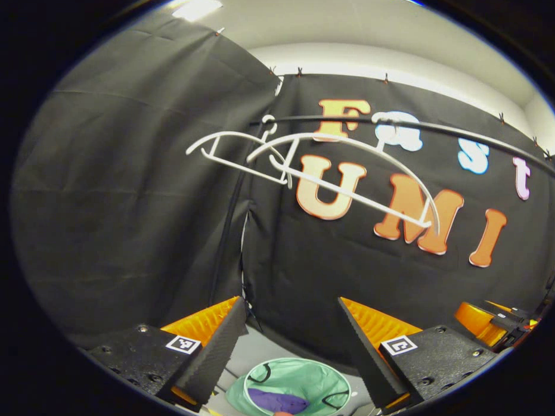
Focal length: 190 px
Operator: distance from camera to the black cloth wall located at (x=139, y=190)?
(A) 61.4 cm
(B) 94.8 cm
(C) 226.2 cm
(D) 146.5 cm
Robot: (A)
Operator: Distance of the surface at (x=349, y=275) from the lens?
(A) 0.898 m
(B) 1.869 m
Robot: (A)
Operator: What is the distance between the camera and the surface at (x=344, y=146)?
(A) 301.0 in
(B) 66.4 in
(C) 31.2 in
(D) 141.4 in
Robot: (C)
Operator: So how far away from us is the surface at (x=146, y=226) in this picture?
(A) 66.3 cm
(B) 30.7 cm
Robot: (A)
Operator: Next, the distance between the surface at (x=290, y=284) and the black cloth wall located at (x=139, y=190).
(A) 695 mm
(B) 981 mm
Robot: (B)
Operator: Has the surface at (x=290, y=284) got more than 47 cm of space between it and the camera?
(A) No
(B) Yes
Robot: (B)
